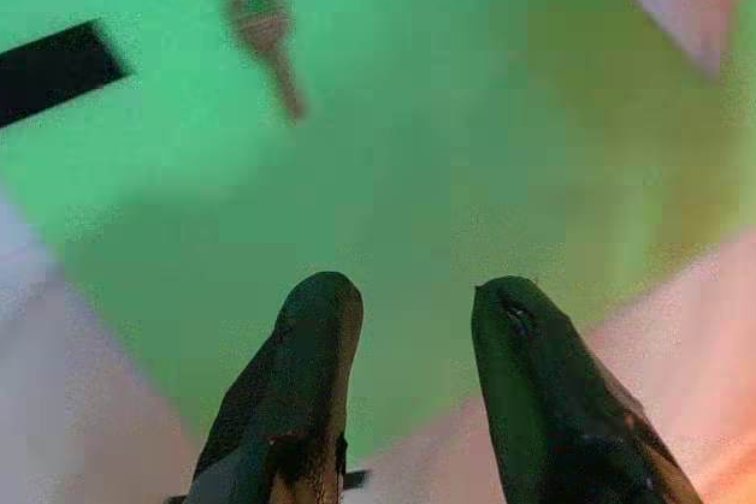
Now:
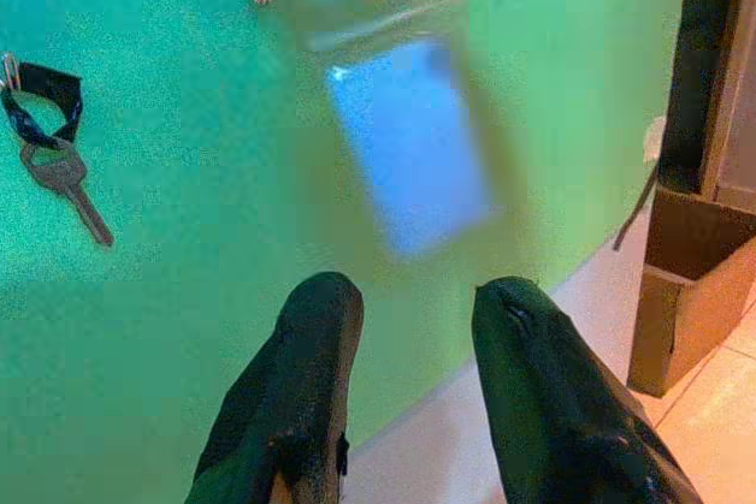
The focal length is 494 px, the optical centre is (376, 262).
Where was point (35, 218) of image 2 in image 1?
[234, 84]
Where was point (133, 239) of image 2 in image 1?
[320, 122]
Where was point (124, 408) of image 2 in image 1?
hidden
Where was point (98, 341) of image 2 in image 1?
[273, 229]
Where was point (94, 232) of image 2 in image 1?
[285, 108]
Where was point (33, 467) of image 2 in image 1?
[204, 347]
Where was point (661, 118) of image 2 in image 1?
out of view
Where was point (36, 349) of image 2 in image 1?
[219, 229]
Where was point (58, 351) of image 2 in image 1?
[237, 234]
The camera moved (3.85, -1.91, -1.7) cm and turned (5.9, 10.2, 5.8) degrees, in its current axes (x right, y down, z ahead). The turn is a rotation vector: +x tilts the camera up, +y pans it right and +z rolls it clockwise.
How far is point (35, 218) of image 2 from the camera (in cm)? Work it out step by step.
Same point in image 1: (234, 84)
Lens distortion: small
Corrected for the turn = (234, 84) rotated by (-5.9, -10.2, -5.8) degrees = (123, 149)
Parallax in x = 123 − 35 = 88 px
Pixels from centre = 123 − 376 = -253 px
Depth = (focal length × move right − pixels from centre × move ahead) / parallax = (494 × 3.85 − (-253) × (-1.7)) / 88 = (1901.9 − 430.1) / 88 = 1471.8 / 88 = 16.7 cm
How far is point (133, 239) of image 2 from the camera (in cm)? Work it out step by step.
Same point in image 1: (320, 122)
Lens distortion: small
Corrected for the turn = (320, 122) rotated by (-5.9, -10.2, -5.8) degrees = (219, 182)
Parallax in x = 219 − 133 = 86 px
Pixels from centre = 219 − 376 = -157 px
Depth = (focal length × move right − pixels from centre × move ahead) / parallax = (494 × 3.85 − (-157) × (-1.7)) / 86 = (1901.9 − 266.9) / 86 = 1635 / 86 = 19.0 cm
